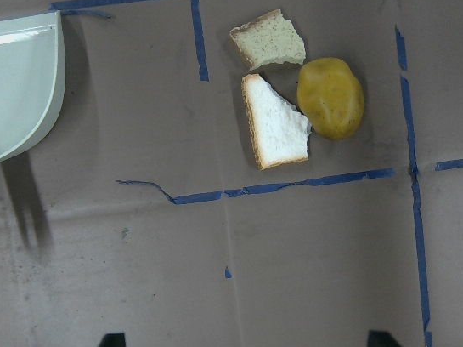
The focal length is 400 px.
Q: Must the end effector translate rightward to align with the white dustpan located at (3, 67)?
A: No.
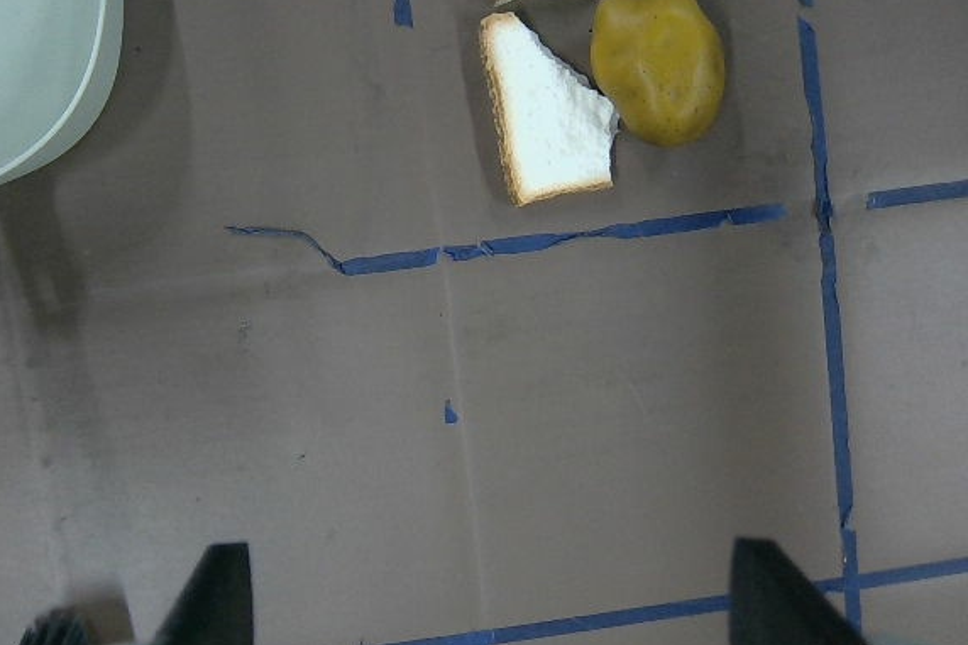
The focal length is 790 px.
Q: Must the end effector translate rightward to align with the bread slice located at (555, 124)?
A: Yes.
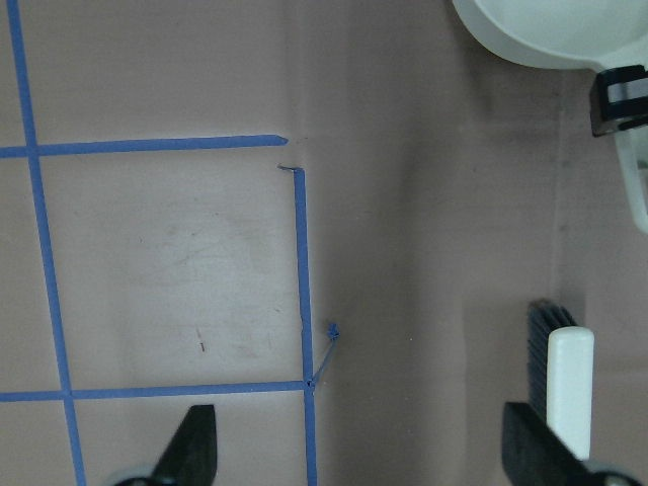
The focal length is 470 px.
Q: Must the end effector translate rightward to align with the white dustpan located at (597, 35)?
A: Yes.
